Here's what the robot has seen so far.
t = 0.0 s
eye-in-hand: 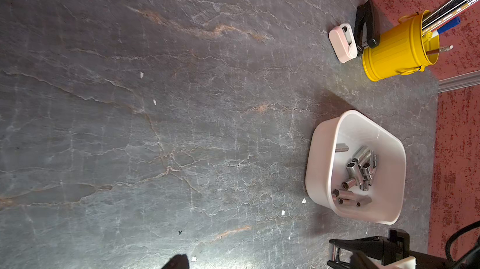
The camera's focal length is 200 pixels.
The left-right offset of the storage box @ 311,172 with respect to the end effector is 72 mm right.
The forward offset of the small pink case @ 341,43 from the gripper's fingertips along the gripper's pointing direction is 361 mm.
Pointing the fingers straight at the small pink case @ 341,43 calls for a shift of 142 mm right and 95 mm up.
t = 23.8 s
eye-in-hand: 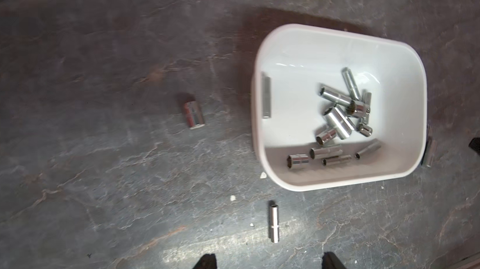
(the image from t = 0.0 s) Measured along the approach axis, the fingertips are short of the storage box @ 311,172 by 215 mm.
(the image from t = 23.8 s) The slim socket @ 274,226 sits 263 mm from the camera.
